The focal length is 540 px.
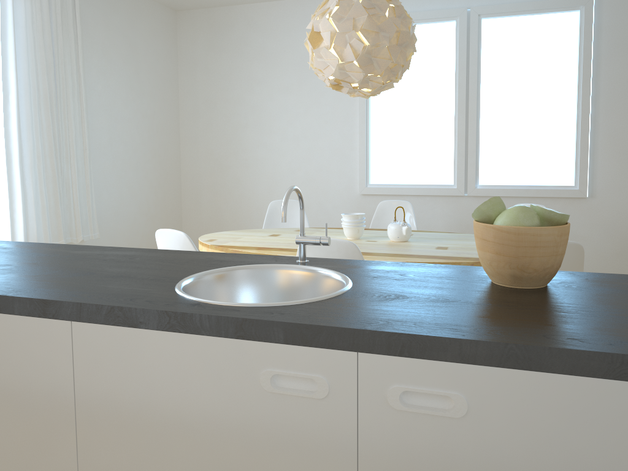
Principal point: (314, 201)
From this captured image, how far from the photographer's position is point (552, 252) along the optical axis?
3.76 feet

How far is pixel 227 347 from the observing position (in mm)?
1000

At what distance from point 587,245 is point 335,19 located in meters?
2.94

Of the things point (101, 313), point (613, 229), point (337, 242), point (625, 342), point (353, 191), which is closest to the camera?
point (625, 342)

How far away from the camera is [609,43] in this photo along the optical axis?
4.27 meters

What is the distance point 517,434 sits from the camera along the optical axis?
850mm

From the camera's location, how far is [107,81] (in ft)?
14.7

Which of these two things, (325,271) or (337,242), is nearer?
(325,271)

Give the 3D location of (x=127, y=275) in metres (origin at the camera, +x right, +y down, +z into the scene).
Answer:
(-0.47, 0.18, 1.35)

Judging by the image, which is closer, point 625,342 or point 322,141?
point 625,342

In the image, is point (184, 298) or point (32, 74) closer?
point (184, 298)

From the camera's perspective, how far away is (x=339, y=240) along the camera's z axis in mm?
2256

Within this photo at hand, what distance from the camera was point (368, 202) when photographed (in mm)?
4975

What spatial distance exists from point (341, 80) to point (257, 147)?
2374 millimetres

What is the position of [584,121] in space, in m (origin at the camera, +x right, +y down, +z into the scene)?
(2.16, -0.63, 4.32)

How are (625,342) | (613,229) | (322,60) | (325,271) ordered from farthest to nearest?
1. (613,229)
2. (322,60)
3. (325,271)
4. (625,342)

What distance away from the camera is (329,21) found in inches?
114

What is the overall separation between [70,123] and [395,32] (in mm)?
2503

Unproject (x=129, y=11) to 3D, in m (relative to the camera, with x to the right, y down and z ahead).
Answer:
(-1.61, -1.66, 4.73)

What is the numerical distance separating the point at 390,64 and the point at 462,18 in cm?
195

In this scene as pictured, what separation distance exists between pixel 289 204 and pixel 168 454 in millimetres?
3337

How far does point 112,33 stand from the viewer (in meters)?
4.53

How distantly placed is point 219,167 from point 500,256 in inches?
177
